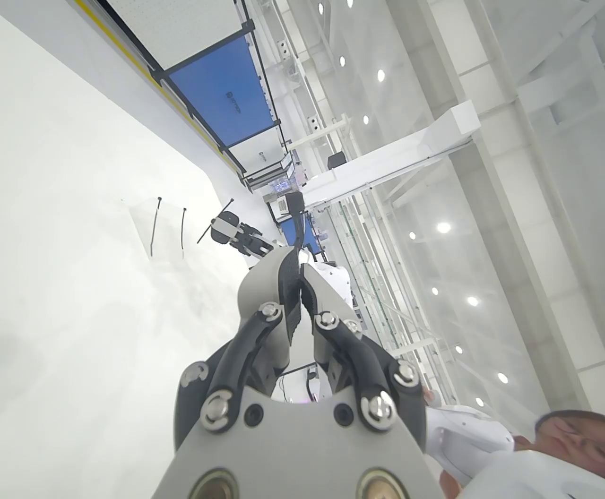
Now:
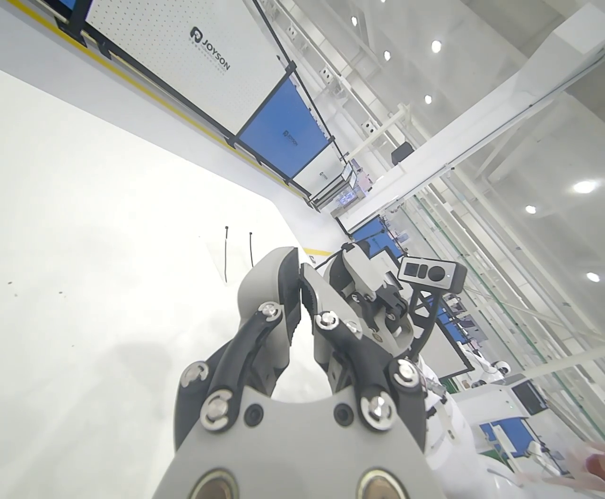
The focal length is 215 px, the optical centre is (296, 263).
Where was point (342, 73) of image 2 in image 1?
[300, 55]
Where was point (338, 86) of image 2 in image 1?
[293, 67]
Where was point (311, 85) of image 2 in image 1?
[265, 52]
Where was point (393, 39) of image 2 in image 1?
[349, 48]
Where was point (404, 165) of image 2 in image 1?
[336, 172]
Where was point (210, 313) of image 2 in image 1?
[130, 287]
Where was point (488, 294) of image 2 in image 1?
[374, 294]
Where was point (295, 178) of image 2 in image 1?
[231, 148]
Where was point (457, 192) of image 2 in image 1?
[370, 208]
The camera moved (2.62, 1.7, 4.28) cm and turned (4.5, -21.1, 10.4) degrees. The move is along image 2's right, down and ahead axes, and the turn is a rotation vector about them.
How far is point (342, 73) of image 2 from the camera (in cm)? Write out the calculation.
Same point in image 1: (300, 55)
Lens distortion: small
Corrected for the turn = (300, 55) rotated by (-4.5, 21.1, -10.4) degrees = (343, 73)
Disparity in x = 343 - 342 = 1 px, too small to triangulate
Estimated depth ≈ 438.7 cm
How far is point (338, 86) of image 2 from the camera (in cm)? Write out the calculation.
Same point in image 1: (293, 67)
Lens distortion: small
Corrected for the turn = (293, 67) rotated by (-4.5, 21.1, -10.4) degrees = (338, 87)
Disparity in y = 87 - 86 = 1 px, too small to triangulate
Estimated depth ≈ 428.8 cm
